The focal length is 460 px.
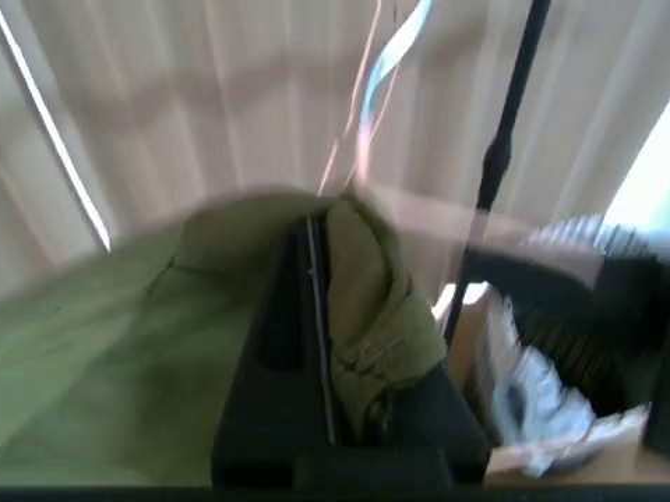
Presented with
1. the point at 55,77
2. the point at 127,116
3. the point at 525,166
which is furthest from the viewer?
the point at 525,166

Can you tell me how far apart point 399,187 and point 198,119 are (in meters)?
0.490

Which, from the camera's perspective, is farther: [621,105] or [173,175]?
[621,105]

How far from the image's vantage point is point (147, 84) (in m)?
0.671

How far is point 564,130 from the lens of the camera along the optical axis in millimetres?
1167

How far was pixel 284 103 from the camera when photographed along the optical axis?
2.545 ft

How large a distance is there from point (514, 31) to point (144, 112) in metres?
0.706

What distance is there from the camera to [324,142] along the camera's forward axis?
0.878 m

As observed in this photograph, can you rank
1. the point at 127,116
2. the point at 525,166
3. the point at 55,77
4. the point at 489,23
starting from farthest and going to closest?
the point at 525,166 > the point at 489,23 > the point at 127,116 > the point at 55,77

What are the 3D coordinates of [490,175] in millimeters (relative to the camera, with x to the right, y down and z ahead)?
(215, -108, 668)

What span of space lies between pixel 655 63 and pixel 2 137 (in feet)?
4.454

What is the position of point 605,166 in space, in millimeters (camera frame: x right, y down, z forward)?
(752, -239, 1368)

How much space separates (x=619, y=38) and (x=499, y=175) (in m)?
0.620

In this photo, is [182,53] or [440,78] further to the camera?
[440,78]

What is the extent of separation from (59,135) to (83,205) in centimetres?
13.3

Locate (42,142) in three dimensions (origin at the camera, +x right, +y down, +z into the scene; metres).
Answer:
(-0.439, -0.163, 0.643)

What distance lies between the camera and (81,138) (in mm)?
660

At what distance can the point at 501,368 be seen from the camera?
2.932ft

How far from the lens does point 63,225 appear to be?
0.760m

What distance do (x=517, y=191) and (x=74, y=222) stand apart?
1.053 m

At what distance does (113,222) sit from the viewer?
780 mm

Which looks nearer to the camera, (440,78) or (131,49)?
(131,49)

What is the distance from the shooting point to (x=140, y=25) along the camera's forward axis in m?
0.614
